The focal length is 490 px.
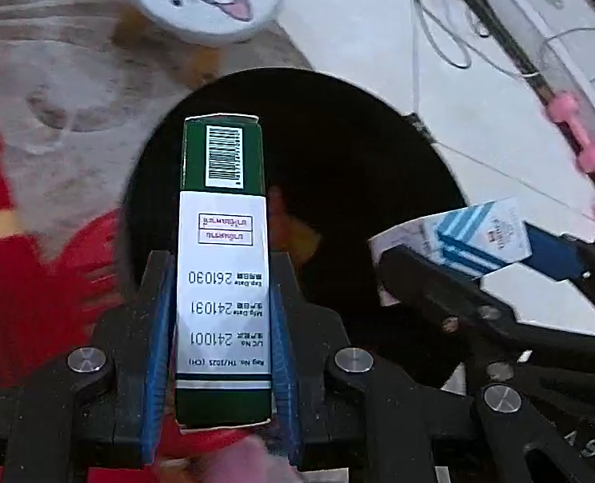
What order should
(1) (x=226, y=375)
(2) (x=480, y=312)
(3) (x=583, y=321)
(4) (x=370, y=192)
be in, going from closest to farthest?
(1) (x=226, y=375), (2) (x=480, y=312), (4) (x=370, y=192), (3) (x=583, y=321)

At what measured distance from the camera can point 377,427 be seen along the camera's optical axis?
7.1cm

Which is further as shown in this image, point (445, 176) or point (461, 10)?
point (461, 10)

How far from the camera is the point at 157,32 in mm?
791

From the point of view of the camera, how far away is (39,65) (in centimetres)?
69.4

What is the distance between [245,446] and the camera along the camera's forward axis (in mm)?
610

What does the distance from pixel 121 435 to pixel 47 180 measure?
2.216 ft

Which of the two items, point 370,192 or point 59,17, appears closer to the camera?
point 370,192

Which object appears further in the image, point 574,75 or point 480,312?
point 574,75

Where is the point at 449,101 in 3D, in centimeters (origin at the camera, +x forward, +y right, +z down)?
(109.6, 36.8, -31.5)

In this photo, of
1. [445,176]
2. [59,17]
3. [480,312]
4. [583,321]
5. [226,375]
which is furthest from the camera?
[583,321]

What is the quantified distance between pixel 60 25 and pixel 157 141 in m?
0.694

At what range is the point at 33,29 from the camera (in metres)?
0.707

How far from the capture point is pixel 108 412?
7.3cm

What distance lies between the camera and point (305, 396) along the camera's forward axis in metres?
0.081

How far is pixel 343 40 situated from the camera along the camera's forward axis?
1020 millimetres

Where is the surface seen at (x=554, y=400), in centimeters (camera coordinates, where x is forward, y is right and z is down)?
(11.6, 7.0, 4.5)

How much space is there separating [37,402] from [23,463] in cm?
1.3

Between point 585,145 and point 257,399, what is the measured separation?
143.1cm

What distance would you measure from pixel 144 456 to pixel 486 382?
88mm

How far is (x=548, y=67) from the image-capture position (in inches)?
49.37

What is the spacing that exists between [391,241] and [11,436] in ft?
0.463

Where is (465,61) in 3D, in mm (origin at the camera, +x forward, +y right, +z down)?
(1183, 456, -449)
